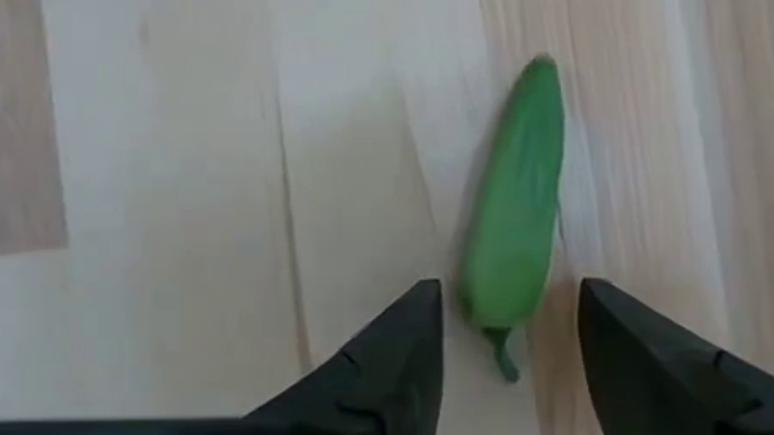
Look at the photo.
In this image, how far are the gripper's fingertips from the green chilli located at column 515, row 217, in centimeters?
1.8
